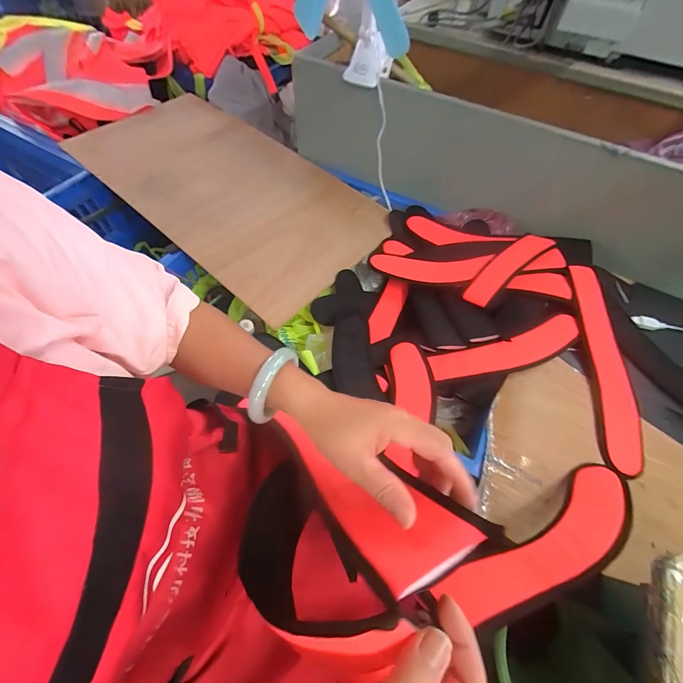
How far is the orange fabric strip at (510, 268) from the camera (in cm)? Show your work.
Edge pixels: (468, 301), (541, 236)
Actual span ~ 22.4 cm
Span in pixels = sqrt((541 - 468)**2 + (301 - 236)**2) = 98 px
Focal length ~ 320 px
Distance = focal length * actual span / span in pixels = 320 * 22.4 / 98 = 73.1 cm
